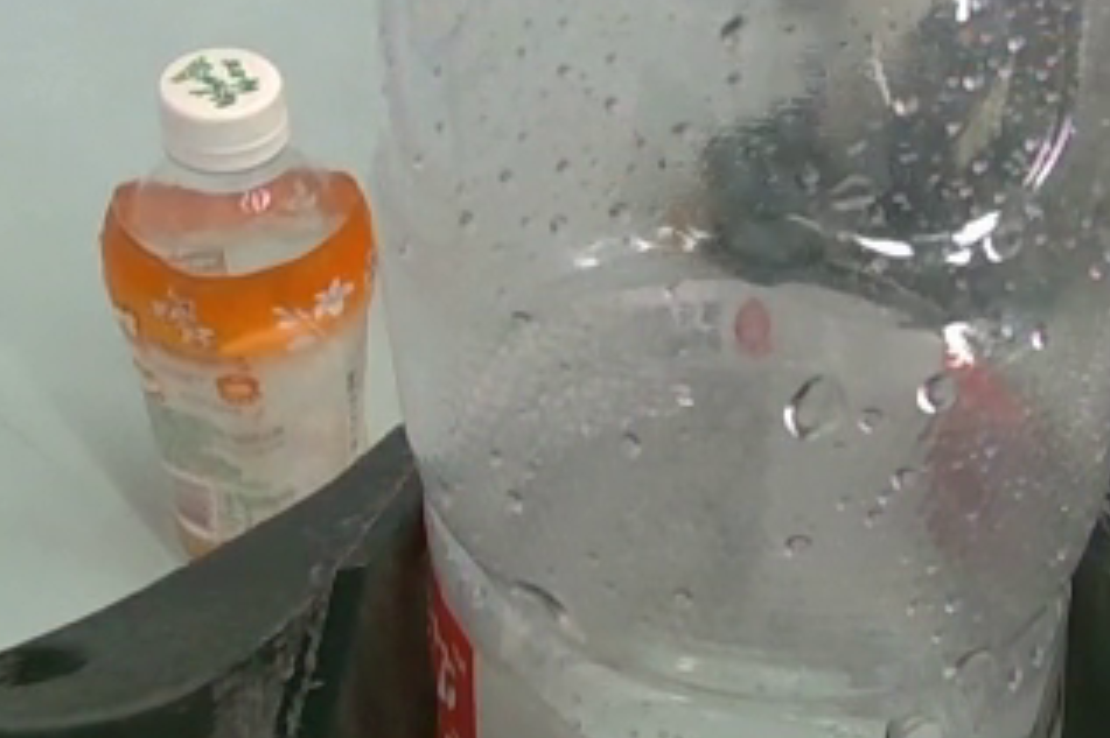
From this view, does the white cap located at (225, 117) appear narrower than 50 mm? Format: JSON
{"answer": true}
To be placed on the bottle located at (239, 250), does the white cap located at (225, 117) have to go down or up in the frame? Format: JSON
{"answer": "down"}
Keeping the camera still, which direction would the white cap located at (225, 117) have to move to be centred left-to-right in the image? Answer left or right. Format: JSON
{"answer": "right"}
